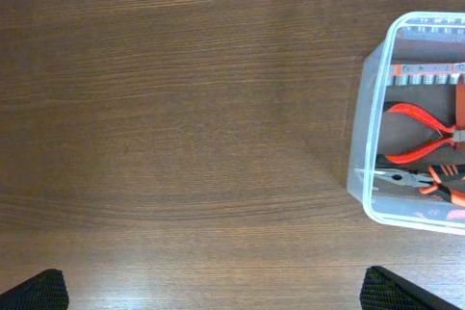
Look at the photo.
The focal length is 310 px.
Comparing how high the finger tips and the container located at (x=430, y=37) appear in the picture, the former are lower.
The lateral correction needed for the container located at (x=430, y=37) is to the right.
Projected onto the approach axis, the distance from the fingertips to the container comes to 268 mm.
